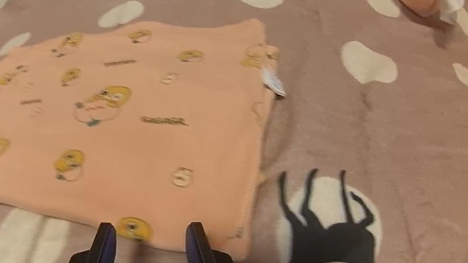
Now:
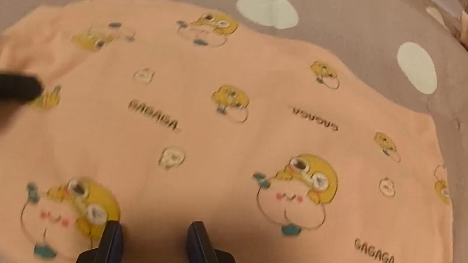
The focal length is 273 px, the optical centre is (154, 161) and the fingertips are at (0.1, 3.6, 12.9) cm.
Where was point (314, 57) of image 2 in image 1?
[136, 30]
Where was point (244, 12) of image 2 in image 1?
[102, 23]
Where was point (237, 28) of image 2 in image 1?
[83, 37]
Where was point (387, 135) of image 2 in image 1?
[193, 50]
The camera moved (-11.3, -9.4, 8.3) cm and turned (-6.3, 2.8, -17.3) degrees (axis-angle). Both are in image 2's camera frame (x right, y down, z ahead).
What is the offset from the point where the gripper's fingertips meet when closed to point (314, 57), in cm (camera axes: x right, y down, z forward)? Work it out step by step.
Same point in image 1: (136, 30)
Lens distortion: too large to triangulate
Depth ≈ 18.2 cm
Right of the camera ≈ 13.0 cm
Down from the camera ≈ -8.5 cm
Offset = (right, down, depth) − fingertips = (13.0, -8.5, 18.2) − (0.1, 3.6, 12.9) = (12.9, -12.1, 5.3) cm
Between the fingers? no
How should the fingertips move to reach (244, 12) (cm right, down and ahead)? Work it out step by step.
Same point in image 1: (102, 23)
Lens distortion: too large to triangulate
Depth ≈ 23.3 cm
Right of the camera ≈ 9.1 cm
Down from the camera ≈ -15.0 cm
Offset = (right, down, depth) − fingertips = (9.1, -15.0, 23.3) − (0.1, 3.6, 12.9) = (9.0, -18.6, 10.4) cm
Between the fingers? no
